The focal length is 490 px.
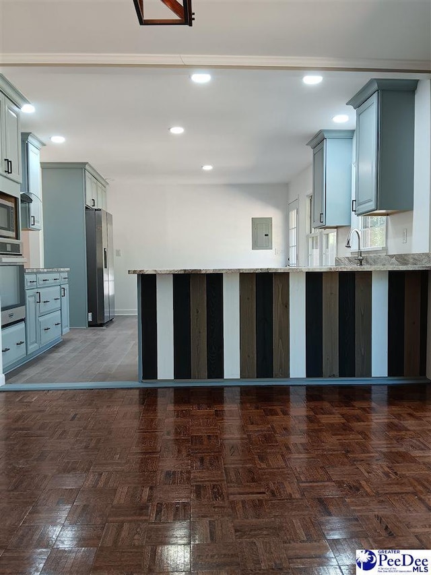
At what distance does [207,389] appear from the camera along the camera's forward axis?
363 cm

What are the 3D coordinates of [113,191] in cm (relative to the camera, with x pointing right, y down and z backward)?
(-194, -183, -927)

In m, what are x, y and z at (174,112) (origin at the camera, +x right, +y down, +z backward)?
(-0.42, -1.78, -4.97)

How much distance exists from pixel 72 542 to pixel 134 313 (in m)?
7.85

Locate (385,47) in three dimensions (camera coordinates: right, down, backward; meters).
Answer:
(1.21, -1.71, -3.48)

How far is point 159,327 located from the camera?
3.72 m

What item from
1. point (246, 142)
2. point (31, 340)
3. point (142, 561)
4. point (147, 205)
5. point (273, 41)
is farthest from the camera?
point (147, 205)

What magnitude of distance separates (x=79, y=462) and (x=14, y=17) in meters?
2.69

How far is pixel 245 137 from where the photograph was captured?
19.7 feet

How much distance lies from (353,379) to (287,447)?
152 cm

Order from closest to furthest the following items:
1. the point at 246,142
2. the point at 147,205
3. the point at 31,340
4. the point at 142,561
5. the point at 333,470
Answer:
the point at 142,561, the point at 333,470, the point at 31,340, the point at 246,142, the point at 147,205

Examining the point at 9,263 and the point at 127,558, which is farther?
the point at 9,263

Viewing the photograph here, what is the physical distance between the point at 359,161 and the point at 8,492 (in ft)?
12.6

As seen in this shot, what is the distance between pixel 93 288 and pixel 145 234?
2.31 meters

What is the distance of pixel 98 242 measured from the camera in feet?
24.1

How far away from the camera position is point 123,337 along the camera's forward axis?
628 centimetres

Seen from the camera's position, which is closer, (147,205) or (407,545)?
(407,545)

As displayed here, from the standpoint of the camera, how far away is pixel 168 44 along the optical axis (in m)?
3.38

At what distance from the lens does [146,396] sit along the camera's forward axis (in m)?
3.45

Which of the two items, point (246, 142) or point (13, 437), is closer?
point (13, 437)

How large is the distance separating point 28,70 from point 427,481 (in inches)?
146

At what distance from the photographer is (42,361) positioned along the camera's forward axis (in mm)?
4715

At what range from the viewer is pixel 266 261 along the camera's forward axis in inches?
376
